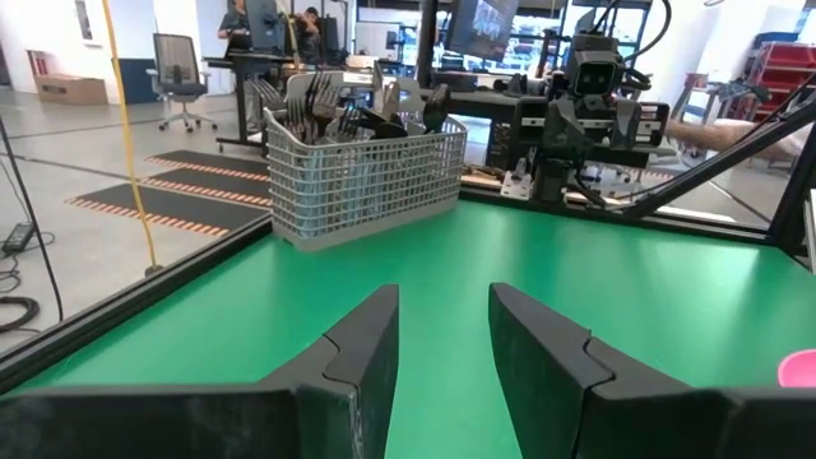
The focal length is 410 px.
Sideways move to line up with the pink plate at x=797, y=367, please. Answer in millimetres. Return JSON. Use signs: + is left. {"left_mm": -301}
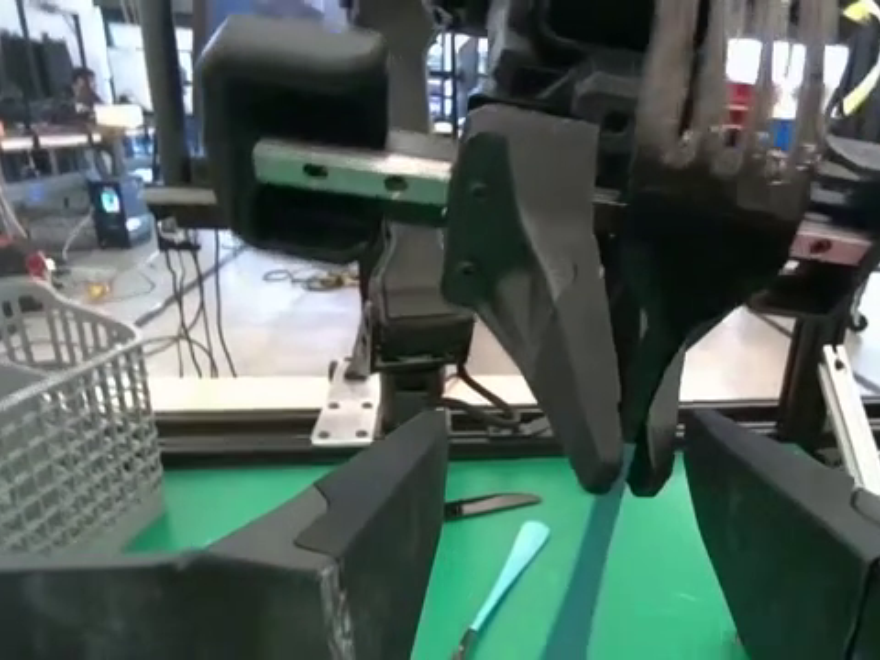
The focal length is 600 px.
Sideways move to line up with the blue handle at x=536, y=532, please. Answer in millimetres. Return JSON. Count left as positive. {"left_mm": 1}
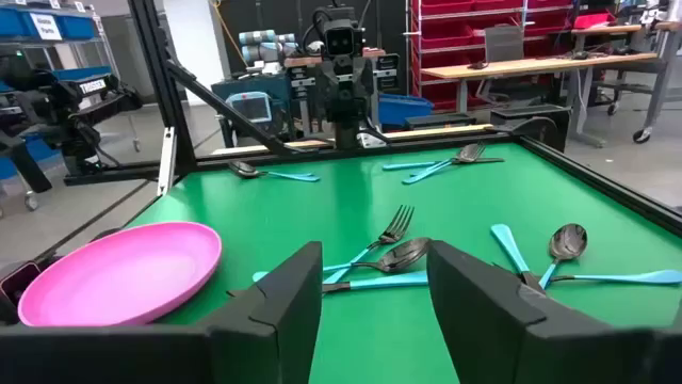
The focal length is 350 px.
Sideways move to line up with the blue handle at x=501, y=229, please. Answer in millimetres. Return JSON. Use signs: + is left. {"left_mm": -184}
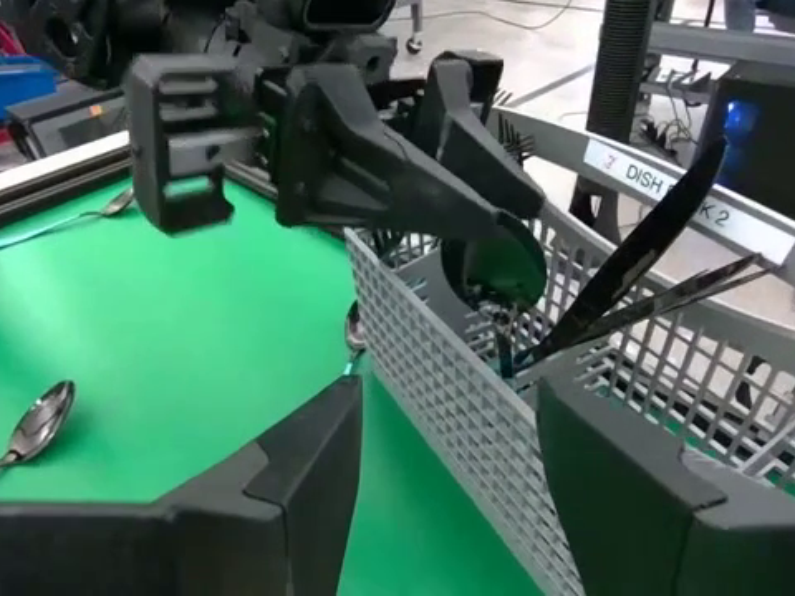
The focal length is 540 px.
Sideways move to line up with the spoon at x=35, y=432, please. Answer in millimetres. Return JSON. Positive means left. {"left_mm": 269}
